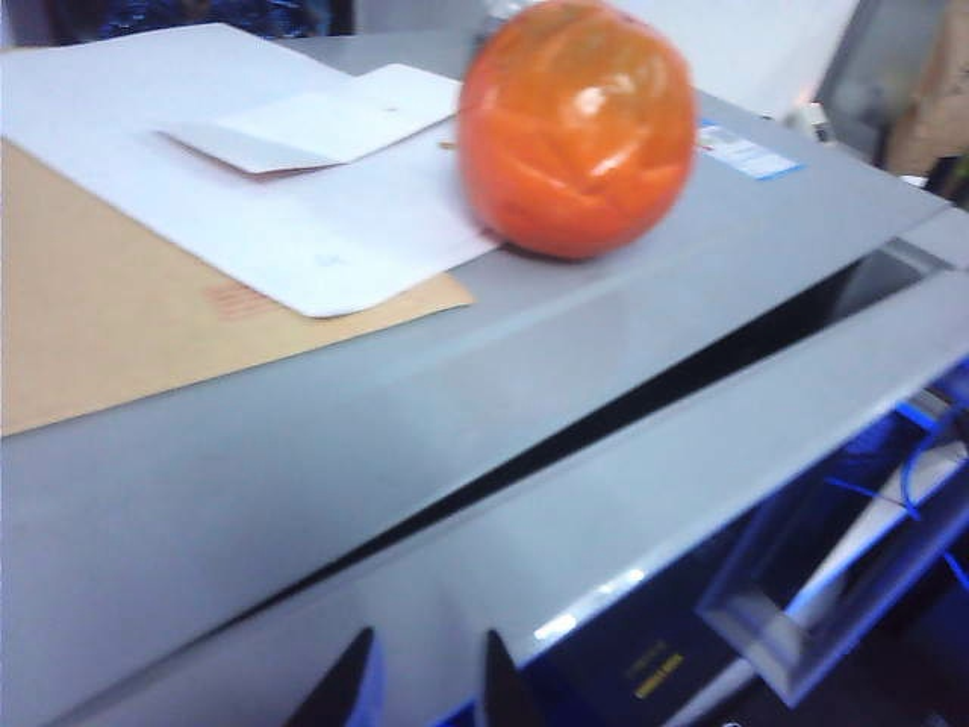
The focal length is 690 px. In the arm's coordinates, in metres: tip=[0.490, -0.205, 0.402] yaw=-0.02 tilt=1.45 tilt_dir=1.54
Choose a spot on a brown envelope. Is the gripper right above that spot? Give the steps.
Brown envelope: at (91, 303)
Spot straight below the gripper: (423, 704)
Error right in the image: about -0.091 m
Error up in the image: about 0.090 m
Image right, in the arm's axes = (cos(yaw), sin(yaw)) = (cos(-0.02), sin(-0.02)) = (1.000, -0.020)
Image up, in the arm's axes = (-sin(yaw), cos(yaw)) = (0.020, 1.000)
Move = error right * image right + error up * image up = -0.091 * (1.000, -0.020) + 0.090 * (0.020, 1.000) = (-0.089, 0.092) m
Goal = tip + move = (0.490, -0.205) + (-0.089, 0.092) = (0.401, -0.113) m
Distance to move = sqrt((-0.089)^2 + 0.092^2) = 0.128 m
Lined up (within 0.02 m)? 0.128 >= 0.02, so no
